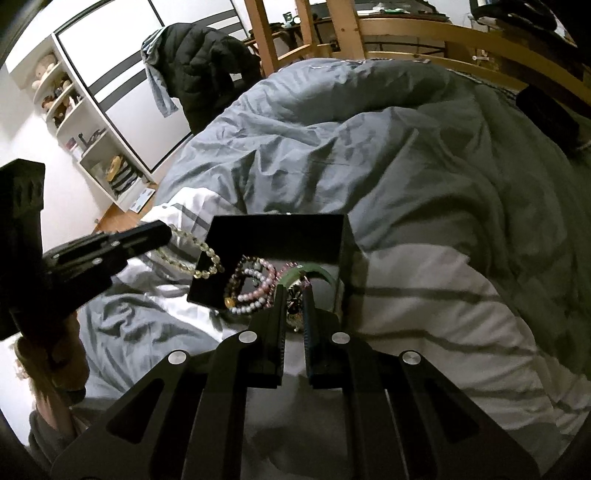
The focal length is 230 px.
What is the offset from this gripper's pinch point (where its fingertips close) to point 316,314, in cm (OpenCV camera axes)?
(0.8, -0.4, -3.3)

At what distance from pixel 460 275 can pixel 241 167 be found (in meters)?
0.310

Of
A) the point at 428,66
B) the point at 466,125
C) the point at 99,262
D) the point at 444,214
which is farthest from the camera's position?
the point at 428,66

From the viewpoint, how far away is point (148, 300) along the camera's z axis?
269mm

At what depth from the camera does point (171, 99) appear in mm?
1118

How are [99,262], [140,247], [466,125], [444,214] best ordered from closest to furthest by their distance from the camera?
[99,262] < [140,247] < [444,214] < [466,125]

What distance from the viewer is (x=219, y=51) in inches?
31.76

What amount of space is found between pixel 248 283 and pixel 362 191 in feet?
0.651

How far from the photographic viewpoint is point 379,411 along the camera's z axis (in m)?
0.042

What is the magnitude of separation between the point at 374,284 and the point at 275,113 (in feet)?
1.333

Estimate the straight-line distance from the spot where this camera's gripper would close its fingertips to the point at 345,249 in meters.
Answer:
0.101

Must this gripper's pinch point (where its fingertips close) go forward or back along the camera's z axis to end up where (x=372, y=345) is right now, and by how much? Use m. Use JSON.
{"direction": "forward", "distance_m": 0.071}

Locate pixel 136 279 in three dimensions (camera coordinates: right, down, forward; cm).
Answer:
(-22.3, 5.6, 26.1)

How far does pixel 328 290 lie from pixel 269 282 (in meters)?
0.073

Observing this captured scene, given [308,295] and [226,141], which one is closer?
[308,295]

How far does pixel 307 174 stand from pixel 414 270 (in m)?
0.188

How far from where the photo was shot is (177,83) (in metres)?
0.993

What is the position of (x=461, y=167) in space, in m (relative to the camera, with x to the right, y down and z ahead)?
(0.240, -0.104, 0.254)

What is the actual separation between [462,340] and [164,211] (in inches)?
15.44

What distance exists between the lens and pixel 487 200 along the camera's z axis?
0.202m

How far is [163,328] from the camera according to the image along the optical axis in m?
0.245

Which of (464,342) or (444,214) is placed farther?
(444,214)

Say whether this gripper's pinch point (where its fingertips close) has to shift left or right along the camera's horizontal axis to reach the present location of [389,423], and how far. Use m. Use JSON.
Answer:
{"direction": "right", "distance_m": 0.022}

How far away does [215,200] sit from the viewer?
1.033 ft

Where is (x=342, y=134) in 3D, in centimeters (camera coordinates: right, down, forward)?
(7.1, -15.6, 31.3)

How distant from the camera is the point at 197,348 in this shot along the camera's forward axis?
0.771 feet

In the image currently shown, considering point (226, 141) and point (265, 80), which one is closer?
point (226, 141)
